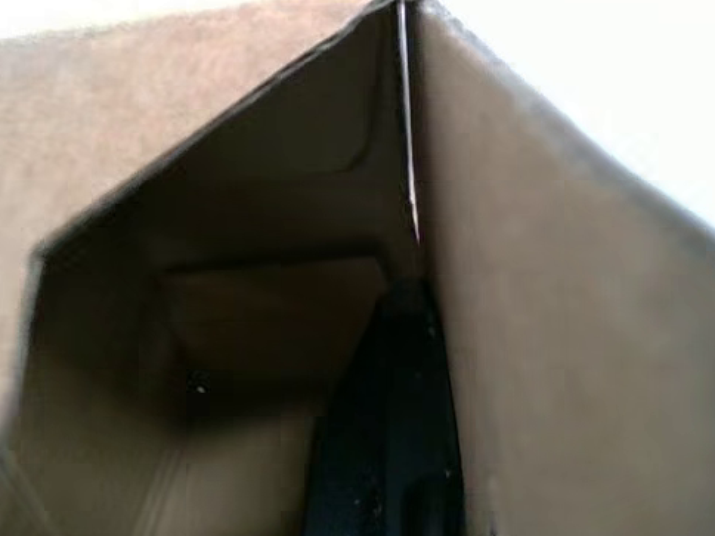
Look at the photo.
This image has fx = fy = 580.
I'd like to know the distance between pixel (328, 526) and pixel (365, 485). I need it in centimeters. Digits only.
0.6
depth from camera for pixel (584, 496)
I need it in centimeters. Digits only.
6.4
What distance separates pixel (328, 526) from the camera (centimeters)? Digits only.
6.1
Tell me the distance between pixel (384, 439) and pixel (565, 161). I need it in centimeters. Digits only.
3.8
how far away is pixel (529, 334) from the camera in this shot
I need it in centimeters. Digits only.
6.0
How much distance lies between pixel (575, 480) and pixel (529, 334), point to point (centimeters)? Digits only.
1.9
